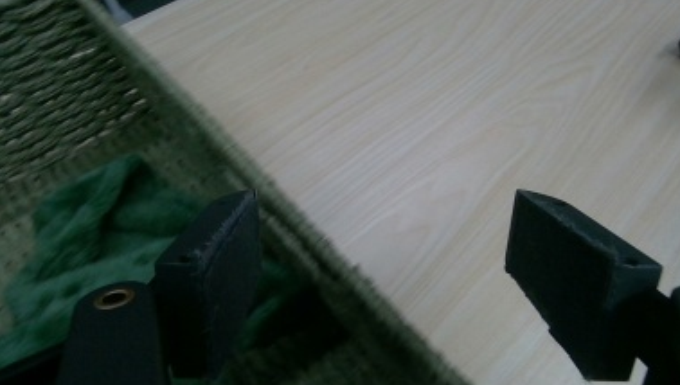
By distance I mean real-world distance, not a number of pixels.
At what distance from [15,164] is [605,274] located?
13.84 inches

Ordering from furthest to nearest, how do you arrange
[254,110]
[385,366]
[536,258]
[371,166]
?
[254,110] > [371,166] > [385,366] > [536,258]

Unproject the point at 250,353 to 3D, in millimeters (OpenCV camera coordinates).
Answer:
(-51, 92, 224)

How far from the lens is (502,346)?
23.1cm

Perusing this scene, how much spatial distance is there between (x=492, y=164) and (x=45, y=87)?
31.8 cm

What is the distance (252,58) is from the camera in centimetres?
37.3

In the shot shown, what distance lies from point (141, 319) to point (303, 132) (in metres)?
0.269

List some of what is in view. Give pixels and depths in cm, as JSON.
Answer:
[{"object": "green cloth", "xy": [105, 227], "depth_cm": 24.6}]

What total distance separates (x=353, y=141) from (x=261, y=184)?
0.570ft

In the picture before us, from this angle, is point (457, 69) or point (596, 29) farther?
point (596, 29)

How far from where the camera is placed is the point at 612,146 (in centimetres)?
30.7

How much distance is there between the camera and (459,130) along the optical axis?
12.57 inches

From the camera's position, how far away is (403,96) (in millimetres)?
341

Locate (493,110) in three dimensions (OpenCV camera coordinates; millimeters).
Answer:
(132, -70, 330)

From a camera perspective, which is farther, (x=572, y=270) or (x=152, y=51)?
(x=152, y=51)

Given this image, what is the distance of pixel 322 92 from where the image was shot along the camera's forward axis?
0.345m

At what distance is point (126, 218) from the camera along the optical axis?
0.814ft

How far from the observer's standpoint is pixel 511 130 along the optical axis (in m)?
0.318
